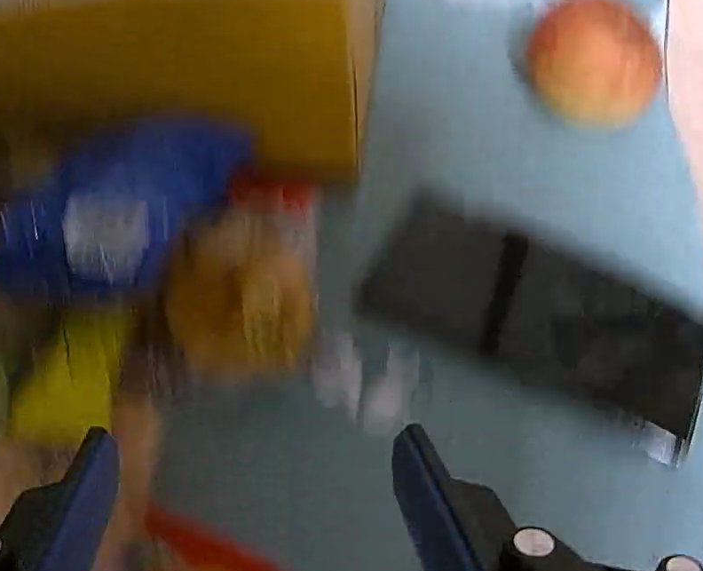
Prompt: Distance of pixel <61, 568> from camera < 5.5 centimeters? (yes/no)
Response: No

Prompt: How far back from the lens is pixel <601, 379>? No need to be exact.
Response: About 20 centimeters

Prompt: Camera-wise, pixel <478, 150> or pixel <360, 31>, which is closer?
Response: Pixel <360, 31>

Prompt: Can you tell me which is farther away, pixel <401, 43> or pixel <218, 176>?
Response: Pixel <401, 43>

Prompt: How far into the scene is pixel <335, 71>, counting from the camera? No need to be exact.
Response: About 19 centimeters

